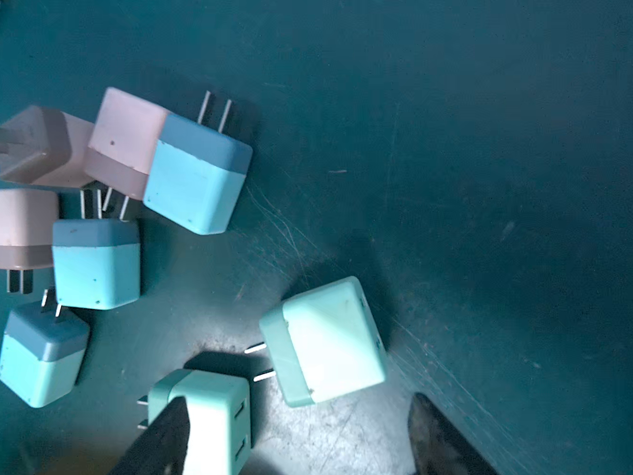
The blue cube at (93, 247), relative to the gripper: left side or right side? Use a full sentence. The side of the gripper that the blue cube at (93, 247) is on is the left.
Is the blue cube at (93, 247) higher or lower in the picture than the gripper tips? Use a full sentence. The blue cube at (93, 247) is higher in the picture.
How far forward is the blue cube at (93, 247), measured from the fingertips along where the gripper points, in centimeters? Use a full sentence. The fingertips would come level with the blue cube at (93, 247) after a forward move of 8.4 cm.
